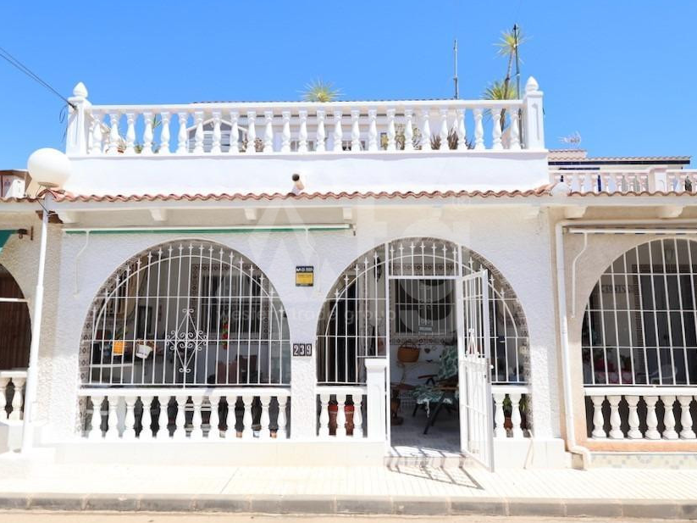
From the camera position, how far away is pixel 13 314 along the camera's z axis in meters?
9.40

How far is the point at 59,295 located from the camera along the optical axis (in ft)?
22.3

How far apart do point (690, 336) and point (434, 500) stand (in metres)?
9.00

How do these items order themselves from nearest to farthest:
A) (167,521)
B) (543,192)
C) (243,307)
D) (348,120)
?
(167,521), (543,192), (348,120), (243,307)

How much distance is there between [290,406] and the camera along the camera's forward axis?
7287 mm

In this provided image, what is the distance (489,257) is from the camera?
6.78 m

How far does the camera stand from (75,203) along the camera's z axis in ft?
21.0

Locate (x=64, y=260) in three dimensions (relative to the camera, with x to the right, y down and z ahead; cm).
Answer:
(-375, -1, 686)

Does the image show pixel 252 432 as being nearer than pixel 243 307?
Yes

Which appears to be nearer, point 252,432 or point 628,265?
point 252,432

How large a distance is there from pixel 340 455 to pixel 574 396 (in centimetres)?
303

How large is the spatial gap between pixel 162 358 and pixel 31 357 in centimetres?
333

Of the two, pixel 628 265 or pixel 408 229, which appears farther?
pixel 628 265

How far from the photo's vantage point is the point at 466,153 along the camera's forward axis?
7303 millimetres

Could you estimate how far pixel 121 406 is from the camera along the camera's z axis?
6909mm

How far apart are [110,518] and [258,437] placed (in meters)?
1.97

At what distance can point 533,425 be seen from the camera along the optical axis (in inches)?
257

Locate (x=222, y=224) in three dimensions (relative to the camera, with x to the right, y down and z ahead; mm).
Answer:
(-1681, -496, 6923)

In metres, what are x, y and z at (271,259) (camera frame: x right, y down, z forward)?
(-1.01, -0.02, 6.80)

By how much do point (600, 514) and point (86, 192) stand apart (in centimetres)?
740

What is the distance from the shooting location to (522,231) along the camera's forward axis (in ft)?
22.3

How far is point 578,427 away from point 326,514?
3.40 m

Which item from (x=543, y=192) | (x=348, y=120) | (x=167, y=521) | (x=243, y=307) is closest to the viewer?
(x=167, y=521)
